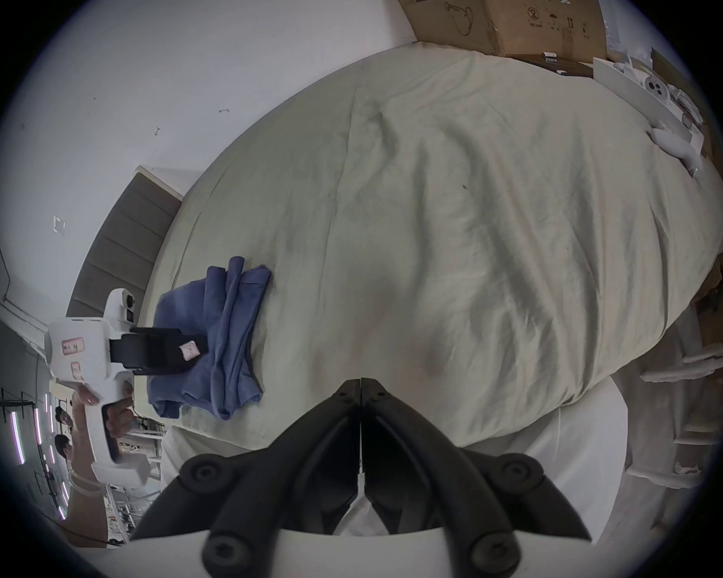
**Estimate how far from the lens pixel (490,223) is.
1. 32.3 cm
2. 15.2 cm**
2.

**Which is further off, pixel (464,386) or pixel (331,191)?
1. pixel (331,191)
2. pixel (464,386)**
1.

**Tell me how far into the scene pixel (446,413) sits, measured from the camera.
1. 3.4 cm
2. 12.2 cm
3. 6.5 cm**
2.

**How far into the scene is pixel (452,366), counting from the camera?
1. 6.3 cm
2. 27.4 cm
3. 13.2 cm**
3.

